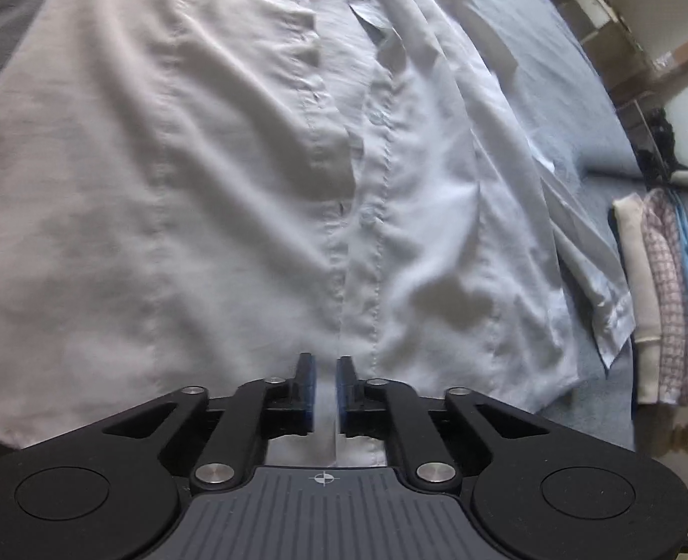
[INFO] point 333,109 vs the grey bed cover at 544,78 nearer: point 333,109
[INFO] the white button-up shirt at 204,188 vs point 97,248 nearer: point 97,248
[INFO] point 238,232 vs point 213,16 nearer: point 238,232
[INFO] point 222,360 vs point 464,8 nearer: point 222,360
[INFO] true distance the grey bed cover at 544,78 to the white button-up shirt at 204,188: 52.9 centimeters
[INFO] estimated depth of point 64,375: 11.9 centimeters
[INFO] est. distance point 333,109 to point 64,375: 20.8 centimeters
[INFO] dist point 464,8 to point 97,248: 44.3 centimeters
